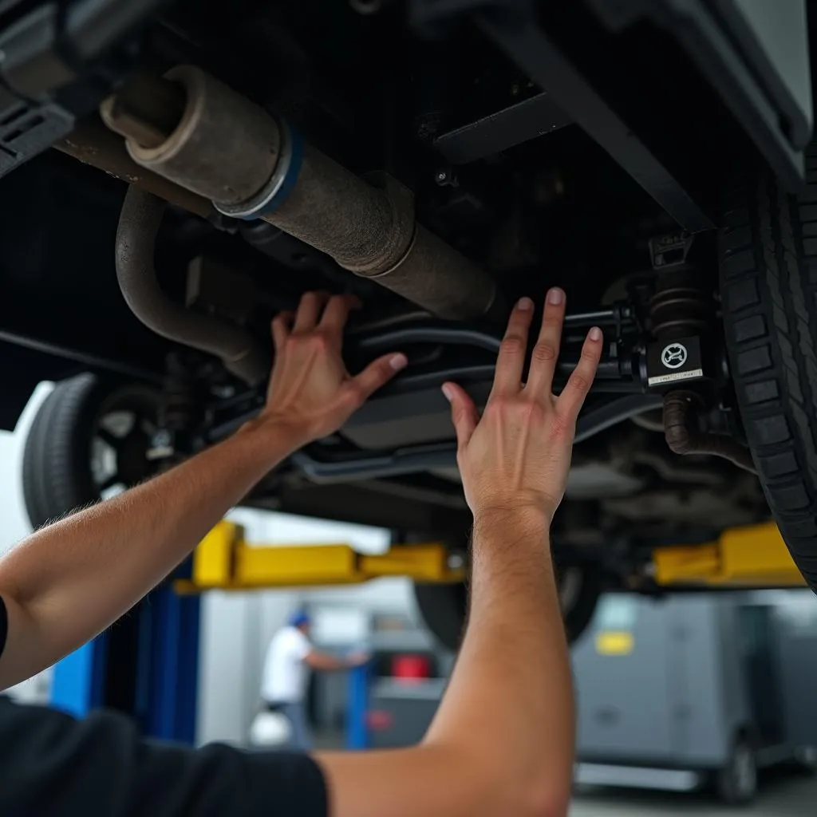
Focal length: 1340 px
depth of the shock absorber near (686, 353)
Roughly 4.8 feet.
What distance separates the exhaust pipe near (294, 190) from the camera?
Roughly 4.2 feet.
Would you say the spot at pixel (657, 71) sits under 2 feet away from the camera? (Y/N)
N.
